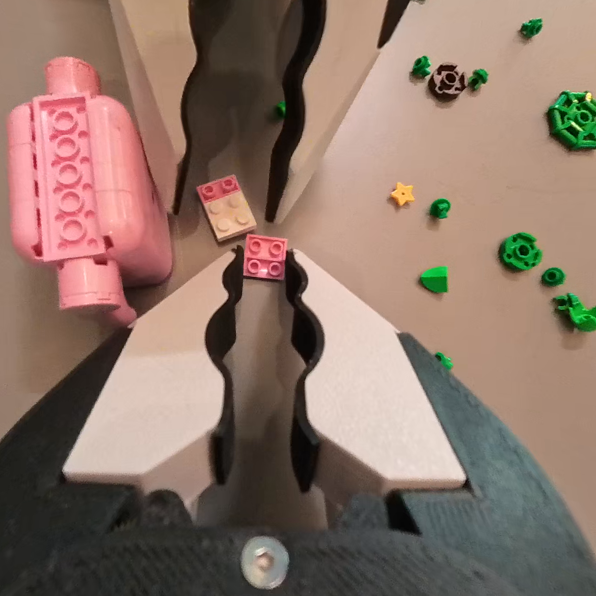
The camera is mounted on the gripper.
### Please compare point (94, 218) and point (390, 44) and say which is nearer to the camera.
point (94, 218)

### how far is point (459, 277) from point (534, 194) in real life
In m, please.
0.055

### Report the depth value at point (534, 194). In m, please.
0.184

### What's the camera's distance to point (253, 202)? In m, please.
0.160

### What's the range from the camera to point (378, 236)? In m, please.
0.167

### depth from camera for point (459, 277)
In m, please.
0.171

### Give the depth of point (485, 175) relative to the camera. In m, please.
0.181

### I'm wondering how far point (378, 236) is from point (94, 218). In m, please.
0.109

